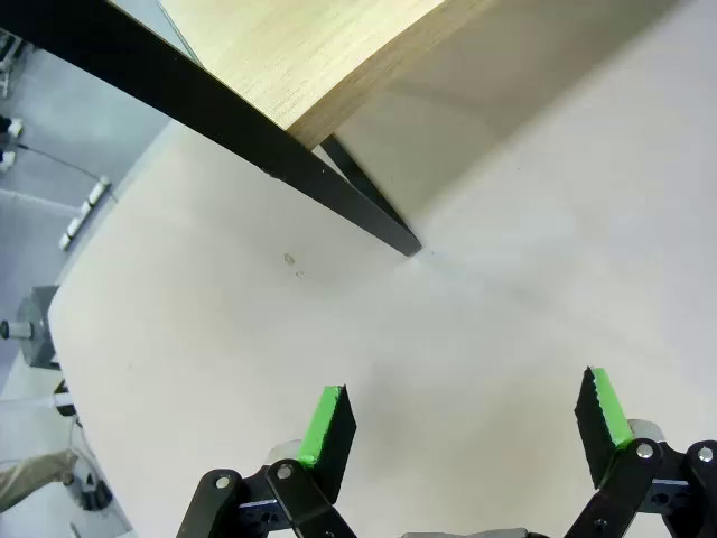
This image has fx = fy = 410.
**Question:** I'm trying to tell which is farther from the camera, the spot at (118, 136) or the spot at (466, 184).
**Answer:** the spot at (118, 136)

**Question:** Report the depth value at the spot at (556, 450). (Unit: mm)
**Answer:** about 202 mm

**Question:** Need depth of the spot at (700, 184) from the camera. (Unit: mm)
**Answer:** about 182 mm

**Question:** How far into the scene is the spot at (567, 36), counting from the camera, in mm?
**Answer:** about 216 mm

